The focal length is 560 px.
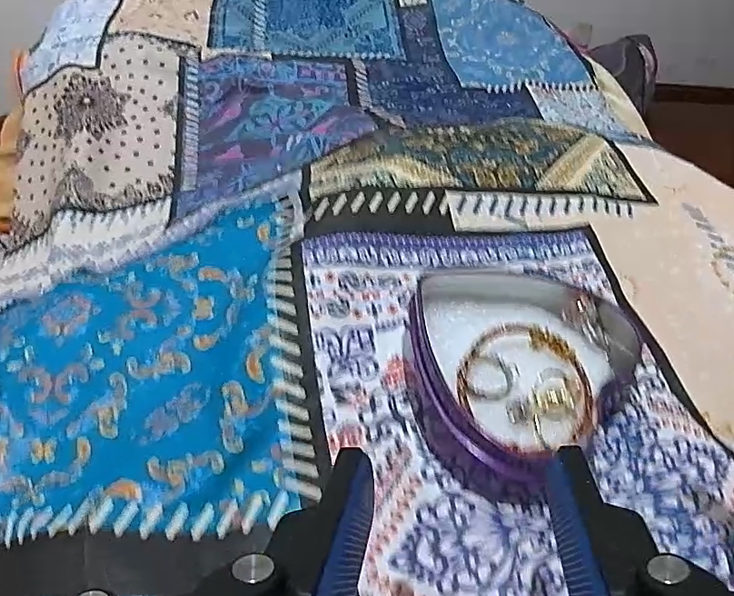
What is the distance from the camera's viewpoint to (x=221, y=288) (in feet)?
0.96

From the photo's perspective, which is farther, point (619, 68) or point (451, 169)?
point (619, 68)

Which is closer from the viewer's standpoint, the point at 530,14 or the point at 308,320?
the point at 308,320

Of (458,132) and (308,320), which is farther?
(458,132)

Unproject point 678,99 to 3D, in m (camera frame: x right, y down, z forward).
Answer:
(1.165, -0.790, 1.814)

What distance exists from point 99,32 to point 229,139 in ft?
0.84

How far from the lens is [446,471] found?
206 millimetres

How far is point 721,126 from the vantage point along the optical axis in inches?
68.45

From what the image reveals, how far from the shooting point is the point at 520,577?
174mm

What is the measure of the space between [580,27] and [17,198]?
166.7cm

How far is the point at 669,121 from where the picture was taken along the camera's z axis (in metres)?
1.73

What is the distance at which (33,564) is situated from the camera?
17.0 cm

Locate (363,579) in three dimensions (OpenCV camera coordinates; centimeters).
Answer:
(-0.4, 10.0, 18.3)

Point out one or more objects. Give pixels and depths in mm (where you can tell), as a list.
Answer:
- gold bracelet (535,333)
- quilt (116,373): 248 mm
- purple heart-shaped jewelry box (488,309): 242 mm

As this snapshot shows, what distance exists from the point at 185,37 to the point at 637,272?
600mm

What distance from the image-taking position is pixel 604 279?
0.29 meters

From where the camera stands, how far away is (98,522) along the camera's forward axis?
0.18 m

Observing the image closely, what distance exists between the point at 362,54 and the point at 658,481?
2.070 feet
